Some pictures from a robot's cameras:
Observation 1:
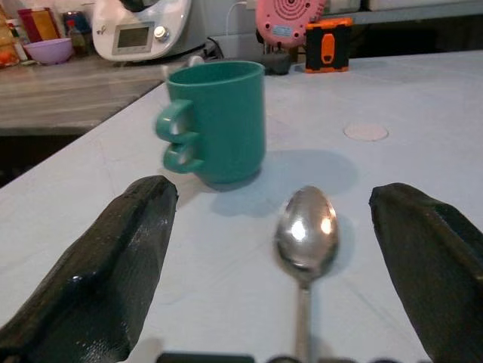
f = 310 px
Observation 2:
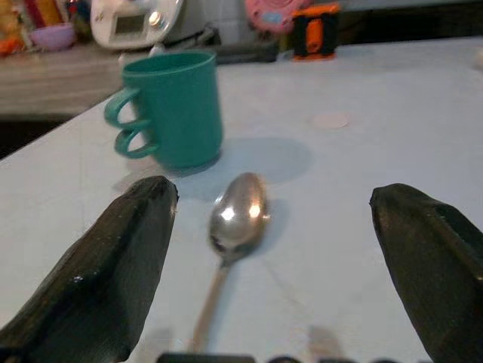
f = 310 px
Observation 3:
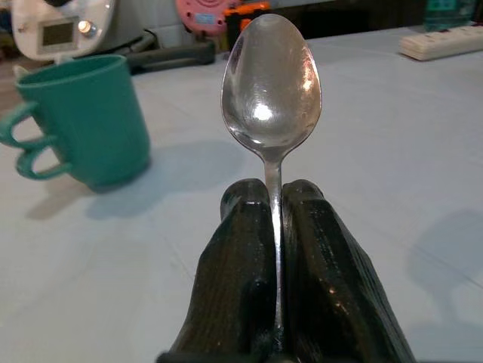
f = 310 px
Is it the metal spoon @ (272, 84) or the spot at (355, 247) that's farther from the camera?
The metal spoon @ (272, 84) sits farther back.
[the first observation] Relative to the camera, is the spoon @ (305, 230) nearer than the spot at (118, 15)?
Yes
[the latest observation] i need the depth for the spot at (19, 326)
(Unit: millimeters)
Depth: 164 mm.
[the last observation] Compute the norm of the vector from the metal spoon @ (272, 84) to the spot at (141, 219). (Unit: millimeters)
The distance is about 149 mm.
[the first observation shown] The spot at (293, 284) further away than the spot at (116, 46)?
No
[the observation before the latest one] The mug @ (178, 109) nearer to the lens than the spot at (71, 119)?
Yes
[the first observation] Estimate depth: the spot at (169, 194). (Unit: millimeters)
93 mm from the camera.
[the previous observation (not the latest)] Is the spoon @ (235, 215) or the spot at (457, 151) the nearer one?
That would be the spoon @ (235, 215).
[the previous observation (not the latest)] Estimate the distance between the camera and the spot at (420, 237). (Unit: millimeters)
The spot at (420, 237) sits about 75 mm away.
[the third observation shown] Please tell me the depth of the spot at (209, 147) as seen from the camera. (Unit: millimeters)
I'd say 299 mm.
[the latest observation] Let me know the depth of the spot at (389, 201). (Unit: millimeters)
205 mm, roughly.
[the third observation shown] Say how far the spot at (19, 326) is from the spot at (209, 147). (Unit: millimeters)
Estimated: 194 mm.
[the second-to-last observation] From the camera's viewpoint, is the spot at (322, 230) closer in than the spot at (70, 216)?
Yes
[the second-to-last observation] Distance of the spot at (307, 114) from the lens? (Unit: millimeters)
The spot at (307, 114) sits about 368 mm away.
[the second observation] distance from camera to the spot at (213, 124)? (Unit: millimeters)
That's 270 mm.
